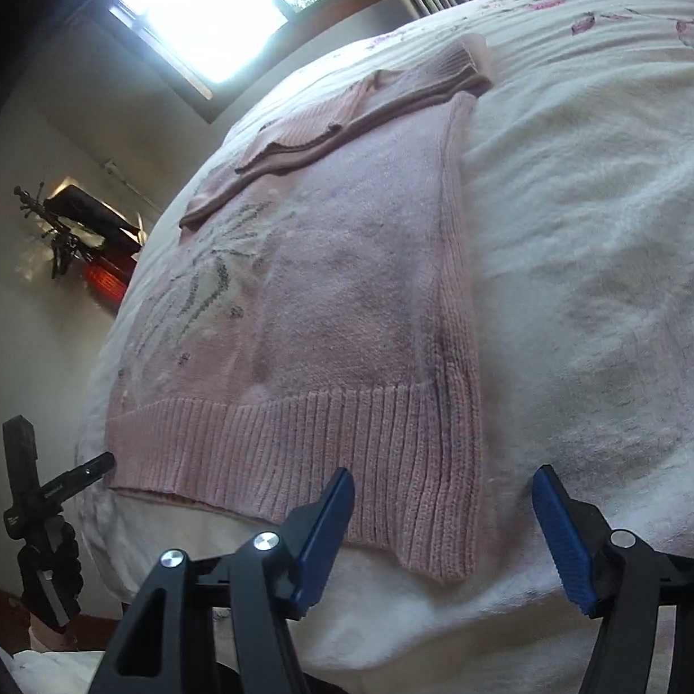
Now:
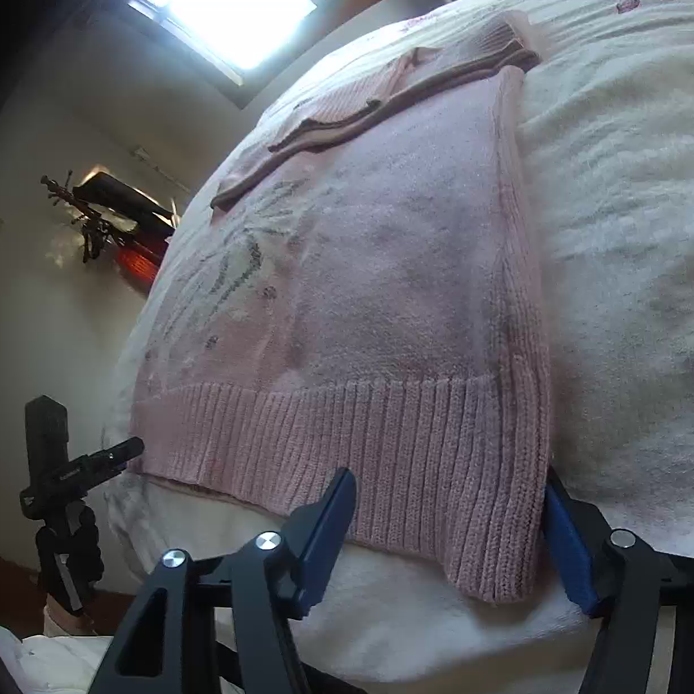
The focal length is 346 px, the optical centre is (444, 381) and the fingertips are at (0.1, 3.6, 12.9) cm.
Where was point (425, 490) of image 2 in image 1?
[377, 484]
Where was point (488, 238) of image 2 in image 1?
[427, 262]
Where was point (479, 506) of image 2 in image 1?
[425, 494]
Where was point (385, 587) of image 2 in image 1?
[349, 578]
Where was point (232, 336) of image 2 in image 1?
[203, 353]
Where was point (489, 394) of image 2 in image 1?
[429, 397]
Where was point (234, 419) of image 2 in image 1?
[206, 431]
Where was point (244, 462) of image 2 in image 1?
[217, 470]
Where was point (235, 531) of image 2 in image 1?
[211, 536]
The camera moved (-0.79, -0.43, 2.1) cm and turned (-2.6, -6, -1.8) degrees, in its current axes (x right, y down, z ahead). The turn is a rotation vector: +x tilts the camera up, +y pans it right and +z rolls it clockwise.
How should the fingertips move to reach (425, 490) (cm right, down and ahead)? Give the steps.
In image 1: (377, 484)
Lens distortion: small
Corrected for the turn = (377, 484) rotated by (2.6, 6, 1.8) degrees = (412, 464)
Shift in y = 464 - 490 = -26 px
Pixels from centre = 464 - 381 = 83 px
Depth = (focal length · move down - pixels from centre · move ahead) / shift = (346 · (-0.43) - 83 · 2.1) / (-26) = (-148.78 - 174.3) / (-26) = -323.08 / (-26) = 12.4 cm
Right of the camera = (x - centre x) · depth / focal length = (425 - 444) · 12.4 / 346 = -0.7 cm
Down from the camera = (y - centre y) · depth / focal length = (490 - 381) · 12.4 / 346 = 3.9 cm
Offset = (right, down, depth) - fingertips = (-0.7, 3.9, 12.4) - (0.1, 3.6, 12.9) = (-0.8, 0.3, -0.5) cm
Would closing now pinch that exact spot? yes
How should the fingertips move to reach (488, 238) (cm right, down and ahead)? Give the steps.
In image 1: (427, 262)
Lens distortion: too large to triangulate
Depth by eye ≈ 14.8 cm
Right of the camera ≈ 2.0 cm
Down from the camera ≈ -6.6 cm
Offset = (right, down, depth) - fingertips = (2.0, -6.6, 14.8) - (0.1, 3.6, 12.9) = (1.9, -10.2, 1.9) cm
Would closing now pinch that exact spot? no
